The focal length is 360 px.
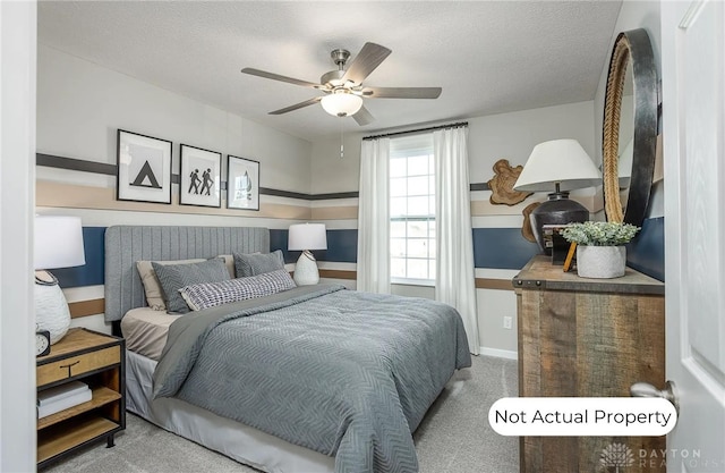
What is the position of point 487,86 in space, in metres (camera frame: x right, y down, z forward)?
(1.08, -1.29, 3.07)

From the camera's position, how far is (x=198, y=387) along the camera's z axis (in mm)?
1983

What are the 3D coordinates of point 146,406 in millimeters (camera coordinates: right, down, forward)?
(-1443, 1136, 2377)

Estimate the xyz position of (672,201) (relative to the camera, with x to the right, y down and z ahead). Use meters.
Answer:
(0.62, -0.07, 0.71)

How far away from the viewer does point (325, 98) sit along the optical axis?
7.55 ft

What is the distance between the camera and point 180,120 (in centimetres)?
320

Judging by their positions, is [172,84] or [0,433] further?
[172,84]

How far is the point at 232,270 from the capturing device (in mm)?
3377

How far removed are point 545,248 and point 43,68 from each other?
3.41 metres

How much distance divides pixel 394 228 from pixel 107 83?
304 centimetres

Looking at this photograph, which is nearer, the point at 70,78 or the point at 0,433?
the point at 0,433

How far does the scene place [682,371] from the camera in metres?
0.67

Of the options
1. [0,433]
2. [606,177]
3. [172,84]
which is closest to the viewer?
[0,433]

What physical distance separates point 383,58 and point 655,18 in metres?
1.18

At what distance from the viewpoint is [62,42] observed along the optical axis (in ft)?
7.64

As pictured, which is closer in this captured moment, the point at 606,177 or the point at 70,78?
the point at 606,177

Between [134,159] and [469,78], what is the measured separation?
2.79 m

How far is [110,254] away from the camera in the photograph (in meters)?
2.61

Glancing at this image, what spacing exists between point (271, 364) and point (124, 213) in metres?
1.92

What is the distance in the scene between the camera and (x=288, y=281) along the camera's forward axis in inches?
130

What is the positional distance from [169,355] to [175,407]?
382 mm

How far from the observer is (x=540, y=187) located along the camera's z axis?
2.20m

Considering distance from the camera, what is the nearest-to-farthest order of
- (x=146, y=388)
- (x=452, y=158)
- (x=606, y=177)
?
(x=606, y=177) → (x=146, y=388) → (x=452, y=158)
